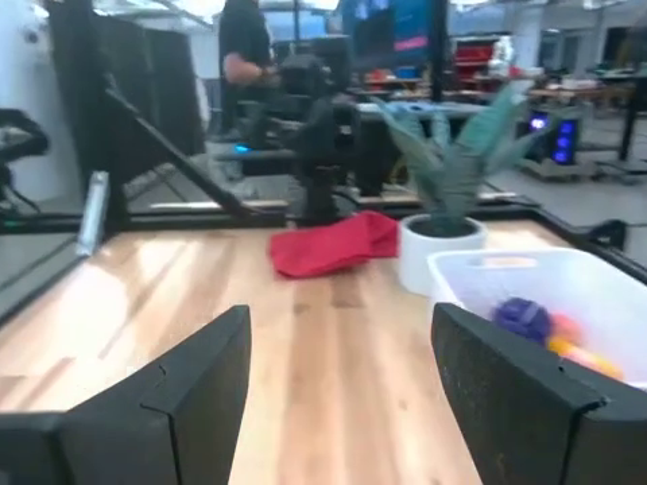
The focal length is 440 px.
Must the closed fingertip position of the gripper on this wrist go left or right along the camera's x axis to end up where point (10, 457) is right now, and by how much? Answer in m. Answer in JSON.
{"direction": "left", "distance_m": 0.031}

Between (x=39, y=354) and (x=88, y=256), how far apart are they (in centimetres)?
27.1

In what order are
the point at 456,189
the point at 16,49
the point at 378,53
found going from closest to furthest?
the point at 456,189, the point at 378,53, the point at 16,49

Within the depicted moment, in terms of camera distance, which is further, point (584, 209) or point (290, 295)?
point (584, 209)

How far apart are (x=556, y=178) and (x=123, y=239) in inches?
186.85

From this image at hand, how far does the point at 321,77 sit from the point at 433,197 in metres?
0.222

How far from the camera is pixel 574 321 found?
0.416m

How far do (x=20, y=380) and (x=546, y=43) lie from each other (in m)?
5.378

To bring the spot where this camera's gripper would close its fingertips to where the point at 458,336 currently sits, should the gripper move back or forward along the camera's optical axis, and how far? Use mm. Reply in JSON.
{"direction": "back", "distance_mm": 18}

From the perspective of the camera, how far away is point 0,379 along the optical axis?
379mm

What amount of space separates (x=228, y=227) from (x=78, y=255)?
0.800 ft

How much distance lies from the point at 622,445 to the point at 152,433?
56 mm

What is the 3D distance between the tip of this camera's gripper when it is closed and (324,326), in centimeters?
35.8

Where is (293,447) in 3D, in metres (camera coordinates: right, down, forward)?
(-0.022, 0.147, 0.311)

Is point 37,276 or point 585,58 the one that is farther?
point 585,58

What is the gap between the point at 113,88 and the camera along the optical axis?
69.3cm

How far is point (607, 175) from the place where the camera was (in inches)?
176.83

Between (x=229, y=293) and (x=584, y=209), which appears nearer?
(x=229, y=293)

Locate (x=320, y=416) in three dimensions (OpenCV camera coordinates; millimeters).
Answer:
(-3, 136, 340)

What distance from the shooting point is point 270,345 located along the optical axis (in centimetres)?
43.0

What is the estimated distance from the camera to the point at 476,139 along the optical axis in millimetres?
528

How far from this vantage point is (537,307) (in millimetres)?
396

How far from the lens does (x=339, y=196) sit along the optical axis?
2.580ft

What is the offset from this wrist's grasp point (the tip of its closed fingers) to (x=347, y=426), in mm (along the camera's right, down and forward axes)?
(13, 120, 220)

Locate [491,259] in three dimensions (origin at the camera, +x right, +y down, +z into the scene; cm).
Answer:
(15.6, 1.6, 41.7)

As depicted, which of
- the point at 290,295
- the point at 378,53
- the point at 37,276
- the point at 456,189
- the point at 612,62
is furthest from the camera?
the point at 612,62

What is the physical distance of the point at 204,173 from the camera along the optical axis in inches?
29.09
